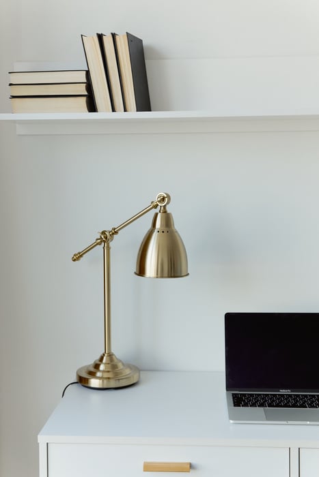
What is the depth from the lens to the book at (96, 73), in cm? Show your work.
Opposite edges: (89, 35), (105, 112)
True size parallel to the image plane ≈ 21.2 cm
Size in the image = √((105 − 89)² + (112 − 35)²) = 79 px
Focal length ≈ 580 px
Distance = focal length × true size / size in the image = 580 × 21.2 / 79 = 155.6 cm
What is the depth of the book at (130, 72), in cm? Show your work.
Opposite edges: (127, 32), (139, 111)
True size parallel to the image plane ≈ 21.3 cm
Size in the image = √((139 − 127)² + (111 − 32)²) = 80 px
Distance = focal length × true size / size in the image = 580 × 21.3 / 80 = 154.4 cm
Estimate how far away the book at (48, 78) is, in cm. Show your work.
Opposite edges: (9, 78), (87, 76)
True size parallel to the image plane ≈ 21.1 cm
Size in the image = √((87 − 9)² + (78 − 76)²) = 78 px
Distance = focal length × true size / size in the image = 580 × 21.1 / 78 = 156.9 cm
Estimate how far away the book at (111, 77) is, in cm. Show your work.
Opposite edges: (105, 35), (120, 112)
True size parallel to the image plane ≈ 20.9 cm
Size in the image = √((120 − 105)² + (112 − 35)²) = 78 px
Distance = focal length × true size / size in the image = 580 × 20.9 / 78 = 155.4 cm
